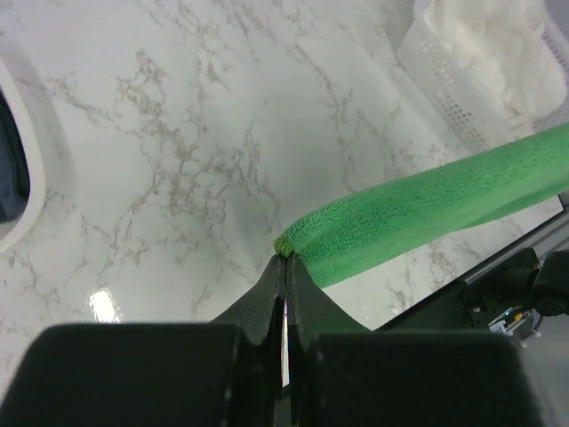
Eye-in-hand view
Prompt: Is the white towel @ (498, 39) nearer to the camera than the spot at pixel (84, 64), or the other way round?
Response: spot at pixel (84, 64)

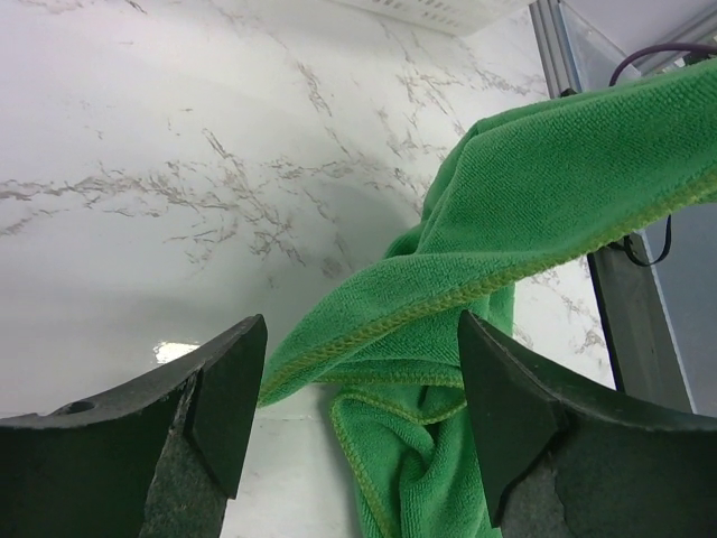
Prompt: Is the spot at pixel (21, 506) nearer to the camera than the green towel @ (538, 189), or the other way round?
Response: spot at pixel (21, 506)

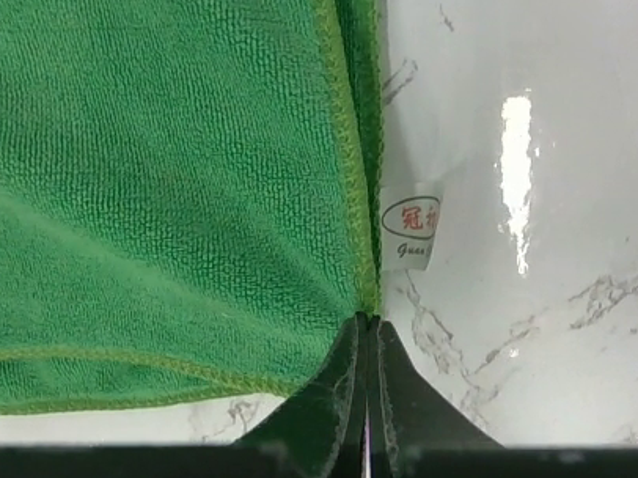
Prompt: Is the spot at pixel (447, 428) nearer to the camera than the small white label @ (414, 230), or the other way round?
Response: spot at pixel (447, 428)

